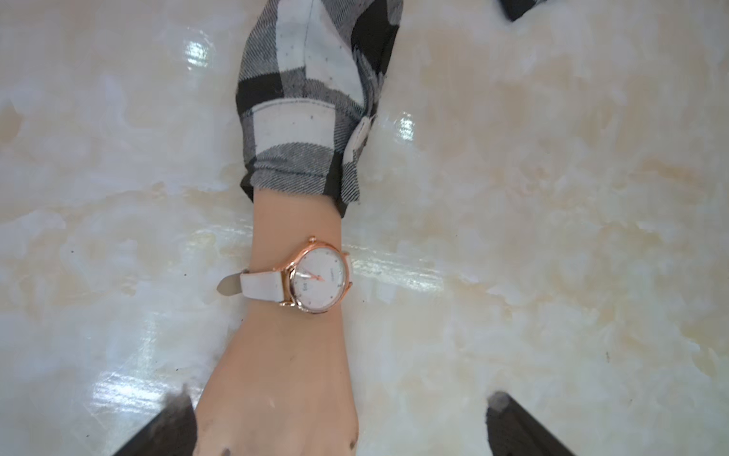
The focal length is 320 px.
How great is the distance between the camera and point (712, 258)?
292mm

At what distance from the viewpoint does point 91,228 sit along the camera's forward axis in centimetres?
16.0

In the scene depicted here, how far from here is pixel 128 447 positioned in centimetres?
6.9

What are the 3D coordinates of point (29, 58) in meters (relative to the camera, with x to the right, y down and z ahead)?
(-0.178, -0.084, 0.156)

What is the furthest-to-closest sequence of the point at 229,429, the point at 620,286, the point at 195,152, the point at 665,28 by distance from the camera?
the point at 665,28 → the point at 620,286 → the point at 195,152 → the point at 229,429

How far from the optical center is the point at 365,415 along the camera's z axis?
0.199 meters

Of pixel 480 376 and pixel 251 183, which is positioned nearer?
pixel 251 183

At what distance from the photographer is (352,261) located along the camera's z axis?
201 mm

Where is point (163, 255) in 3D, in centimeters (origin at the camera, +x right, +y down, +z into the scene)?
(-11.3, 1.4, 17.0)

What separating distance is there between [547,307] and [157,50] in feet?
0.970

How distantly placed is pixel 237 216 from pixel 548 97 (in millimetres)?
232

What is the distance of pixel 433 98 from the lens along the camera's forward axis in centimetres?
22.3

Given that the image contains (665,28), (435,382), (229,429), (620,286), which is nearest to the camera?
(229,429)

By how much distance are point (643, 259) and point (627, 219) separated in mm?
32

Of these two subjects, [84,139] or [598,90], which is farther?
[598,90]

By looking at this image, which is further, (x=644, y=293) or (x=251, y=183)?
(x=644, y=293)

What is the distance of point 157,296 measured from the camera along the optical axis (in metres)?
0.168

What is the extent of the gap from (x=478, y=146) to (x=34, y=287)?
27.4cm

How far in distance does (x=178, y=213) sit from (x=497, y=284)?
209 millimetres

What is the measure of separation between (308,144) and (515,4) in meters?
0.182

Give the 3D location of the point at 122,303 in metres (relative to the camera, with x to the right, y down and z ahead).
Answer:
(-0.132, 0.038, 0.163)

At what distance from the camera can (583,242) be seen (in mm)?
254

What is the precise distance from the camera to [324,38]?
0.510 ft
